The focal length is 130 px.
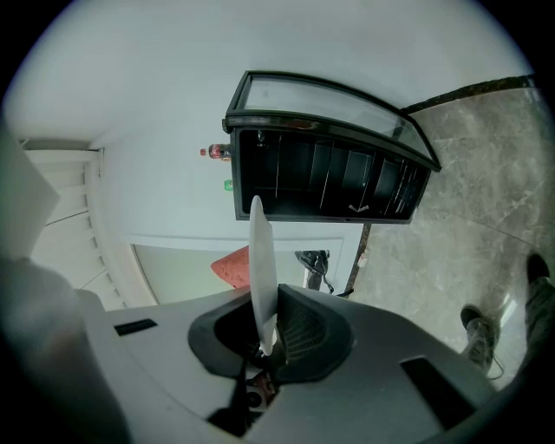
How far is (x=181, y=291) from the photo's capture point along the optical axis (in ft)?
3.923

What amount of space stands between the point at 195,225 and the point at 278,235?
67.3 centimetres

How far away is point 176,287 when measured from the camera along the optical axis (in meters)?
1.176

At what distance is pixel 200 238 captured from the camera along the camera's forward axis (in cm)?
99.8

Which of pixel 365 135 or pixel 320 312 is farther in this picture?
pixel 365 135

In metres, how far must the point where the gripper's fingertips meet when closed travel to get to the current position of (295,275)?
1.310

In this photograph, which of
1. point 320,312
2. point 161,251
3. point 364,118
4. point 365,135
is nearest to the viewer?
point 320,312

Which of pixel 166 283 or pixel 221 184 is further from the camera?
pixel 166 283

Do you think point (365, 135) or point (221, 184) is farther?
point (221, 184)

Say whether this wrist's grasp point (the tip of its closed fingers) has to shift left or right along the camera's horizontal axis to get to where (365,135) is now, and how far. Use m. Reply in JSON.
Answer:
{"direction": "right", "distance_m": 0.328}

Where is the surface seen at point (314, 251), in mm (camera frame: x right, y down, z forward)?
(325, 256, 1090)

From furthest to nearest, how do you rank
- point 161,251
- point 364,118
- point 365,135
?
point 161,251 → point 364,118 → point 365,135

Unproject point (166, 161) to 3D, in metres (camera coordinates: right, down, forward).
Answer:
(-0.801, -0.433, 0.737)

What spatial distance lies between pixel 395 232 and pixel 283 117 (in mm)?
1079

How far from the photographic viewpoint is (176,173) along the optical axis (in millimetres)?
780

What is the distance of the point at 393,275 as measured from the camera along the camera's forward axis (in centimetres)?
78.2

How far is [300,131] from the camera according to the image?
39.9cm

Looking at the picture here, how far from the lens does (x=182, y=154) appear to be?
28.89 inches

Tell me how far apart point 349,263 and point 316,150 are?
3.427 ft

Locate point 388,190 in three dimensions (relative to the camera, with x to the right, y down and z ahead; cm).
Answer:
(74.5, -20.6, 70.3)

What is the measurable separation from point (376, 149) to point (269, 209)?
54.7 centimetres

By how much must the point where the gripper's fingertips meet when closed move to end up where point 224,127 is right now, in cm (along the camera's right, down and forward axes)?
(-16.6, -36.6, 25.7)

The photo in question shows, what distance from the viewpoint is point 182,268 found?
3.617ft

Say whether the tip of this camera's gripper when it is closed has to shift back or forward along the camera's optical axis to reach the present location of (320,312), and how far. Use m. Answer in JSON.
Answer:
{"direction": "back", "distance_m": 0.041}

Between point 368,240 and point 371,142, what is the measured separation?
976 millimetres

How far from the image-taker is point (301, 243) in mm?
1056

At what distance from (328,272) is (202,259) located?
1177 millimetres
